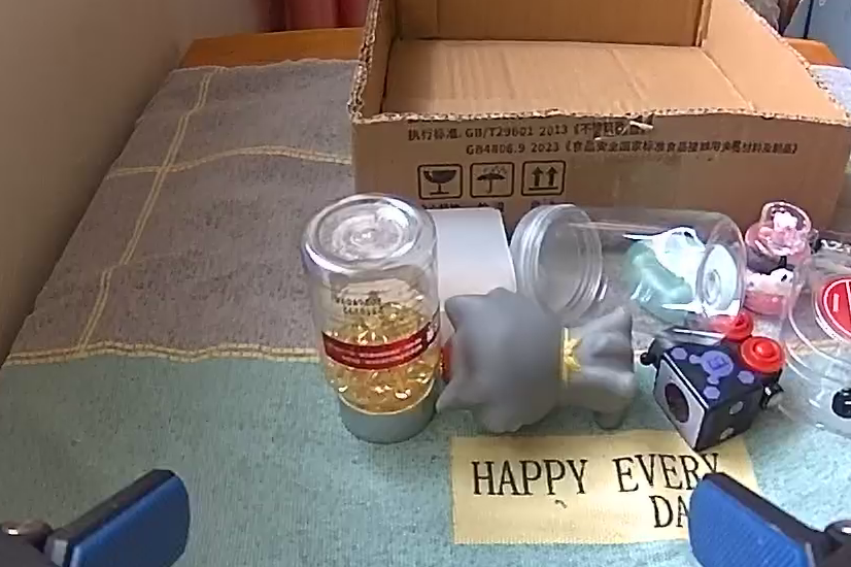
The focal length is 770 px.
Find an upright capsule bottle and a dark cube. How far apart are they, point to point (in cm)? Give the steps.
Upright capsule bottle: at (373, 317), depth: about 25.4 cm
Dark cube: at (708, 389), depth: about 28.2 cm
Offset in the image plane: about 12.8 cm
Depth offset = 28.2 - 25.4 = 2.8 cm
Straight-line distance = sqrt(offset in the image plane^2 + depth offset^2) = sqrt(12.8^2 + 2.8^2) = 13.1 cm
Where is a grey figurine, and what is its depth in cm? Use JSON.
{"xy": [533, 368], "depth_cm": 28.2}
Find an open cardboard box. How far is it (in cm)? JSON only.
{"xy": [594, 141], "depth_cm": 34.4}
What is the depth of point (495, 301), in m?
0.303
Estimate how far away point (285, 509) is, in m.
0.277
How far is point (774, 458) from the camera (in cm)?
28.9
